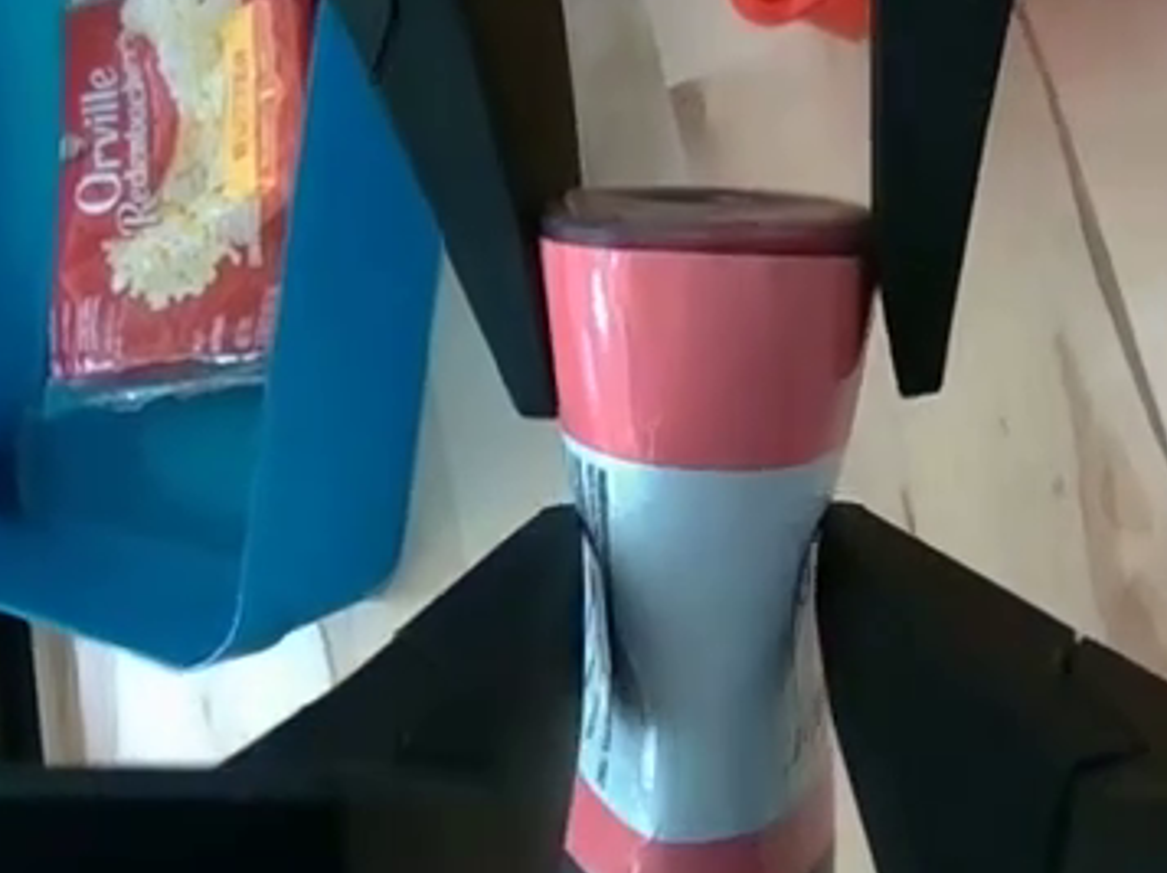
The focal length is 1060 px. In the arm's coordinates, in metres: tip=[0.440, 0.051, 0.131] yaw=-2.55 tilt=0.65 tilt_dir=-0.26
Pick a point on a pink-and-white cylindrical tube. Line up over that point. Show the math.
Pink-and-white cylindrical tube: pixel (707, 282)
Where the gripper would land: (708, 540)
Error right in the picture ~ 0.013 m
Error up in the picture ~ 0.020 m
Picture right, in the arm's axes = (cos(yaw), sin(yaw)) = (cos(-2.55), sin(-2.55)) = (-0.830, -0.558)
Picture up, in the arm's axes = (-sin(yaw), cos(yaw)) = (0.558, -0.830)
Move = error right * picture right + error up * picture up = 0.013 * (-0.830, -0.558) + 0.020 * (0.558, -0.830) = (0.000, -0.024) m
Goal = tip + move = (0.440, 0.051) + (0.000, -0.024) = (0.440, 0.027) m
Distance to move = sqrt(0.000**2 + (-0.024)**2) = 0.024 m
Lined up before moving (within 0.02 m)? 0.024 >= 0.02, so no
